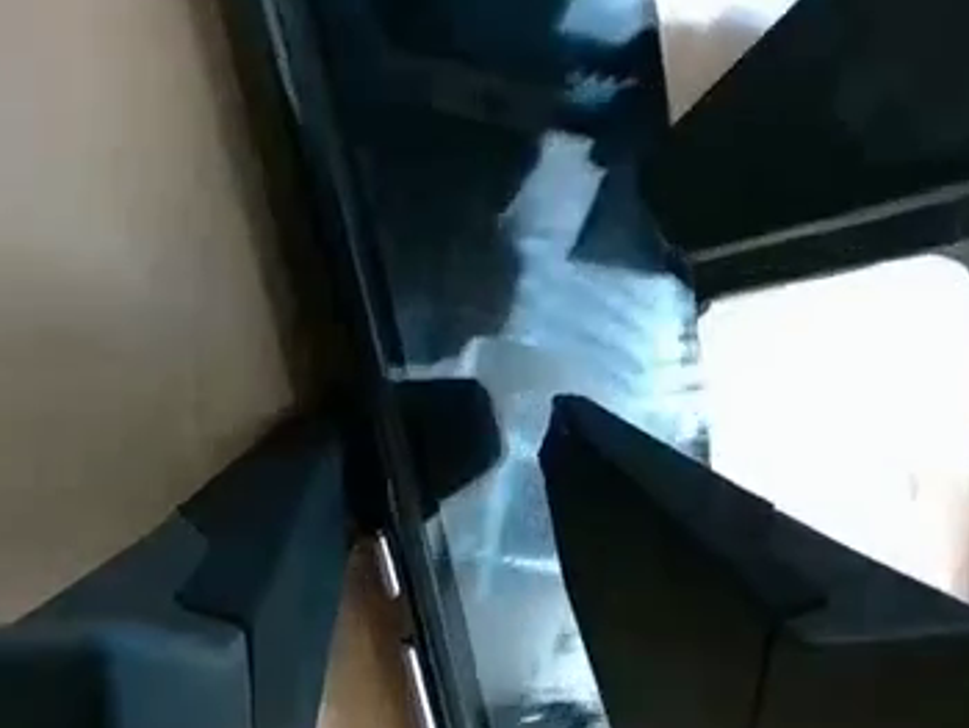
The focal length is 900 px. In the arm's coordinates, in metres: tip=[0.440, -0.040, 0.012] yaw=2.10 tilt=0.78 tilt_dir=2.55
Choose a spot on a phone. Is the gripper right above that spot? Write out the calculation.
Phone: at (438, 114)
Where the gripper would land: (445, 433)
Error right in the image ≈ -0.003 m
Error up in the image ≈ 0.040 m
Image right, in the arm's axes = (cos(yaw), sin(yaw)) = (cos(2.10), sin(2.10)) = (-0.505, 0.863)
Image up, in the arm's axes = (-sin(yaw), cos(yaw)) = (-0.863, -0.505)
Move = error right · image right + error up · image up = -0.003 · (-0.505, 0.863) + 0.040 · (-0.863, -0.505) = (-0.033, -0.023) m
Target = tip + move = (0.440, -0.040) + (-0.033, -0.023) = (0.407, -0.063) m
Length of the move = √((-0.033)² + (-0.023)²) = 0.040 m
Lined up (within 0.02 m)? 0.040 ≥ 0.02, so no
